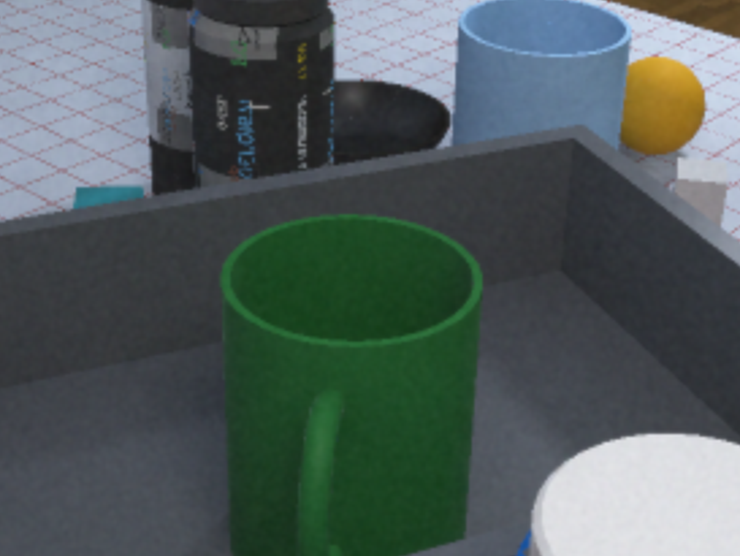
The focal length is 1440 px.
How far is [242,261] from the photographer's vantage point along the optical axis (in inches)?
19.43

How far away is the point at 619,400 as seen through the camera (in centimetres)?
61.4

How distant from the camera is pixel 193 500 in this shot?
0.551m

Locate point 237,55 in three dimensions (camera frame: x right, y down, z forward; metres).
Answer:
(-0.058, -0.098, 0.634)

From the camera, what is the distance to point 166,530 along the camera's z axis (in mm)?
535

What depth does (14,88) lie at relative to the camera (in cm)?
89.8

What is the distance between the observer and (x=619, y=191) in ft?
2.115

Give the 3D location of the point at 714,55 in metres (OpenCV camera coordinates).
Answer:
(0.236, -0.152, 0.977)

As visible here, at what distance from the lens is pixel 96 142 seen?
833mm

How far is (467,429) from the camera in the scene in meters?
0.491

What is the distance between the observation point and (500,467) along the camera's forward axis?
1.875 feet
